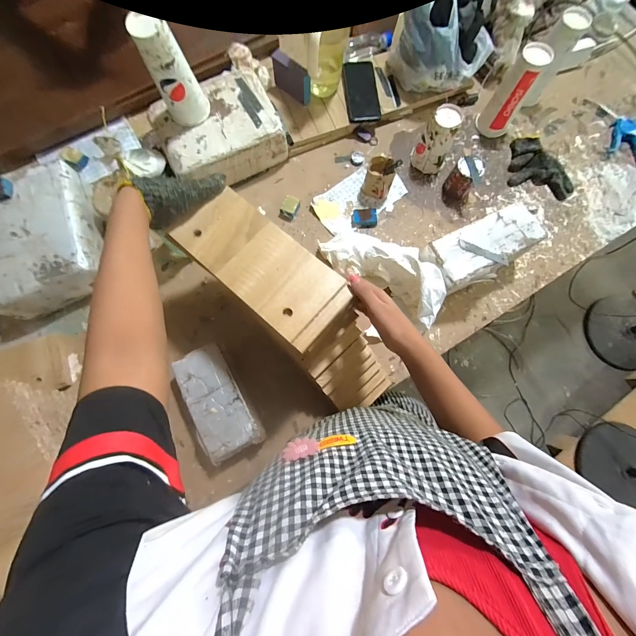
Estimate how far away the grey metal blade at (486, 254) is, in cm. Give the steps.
Opposite edges: (458, 243), (509, 262)
True size ≈ 10.4 cm
Size in the image = √((509 - 458)² + (262 - 243)²) = 54 px
Focal length ≈ 290 px
Depth = focal length × true size / size in the image = 290 × 10.4 / 54 = 55.9 cm
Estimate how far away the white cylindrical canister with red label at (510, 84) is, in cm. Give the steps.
Opposite edges: (544, 43), (483, 136)
True size ≈ 26.5 cm
Size in the image = √((544 - 483)² + (136 - 43)²) = 111 px
Depth = focal length × true size / size in the image = 290 × 26.5 / 111 = 69.2 cm
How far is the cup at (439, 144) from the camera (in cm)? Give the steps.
Opposite edges: (454, 104), (420, 173)
True size ≈ 17.9 cm
Size in the image = √((454 - 420)² + (173 - 104)²) = 77 px
Depth = focal length × true size / size in the image = 290 × 17.9 / 77 = 67.4 cm
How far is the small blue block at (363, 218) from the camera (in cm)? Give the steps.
Opposite edges: (351, 218), (377, 218)
True size ≈ 6.3 cm
Size in the image = 377 - 351 = 26 px
Depth = focal length × true size / size in the image = 290 × 6.3 / 26 = 70.3 cm
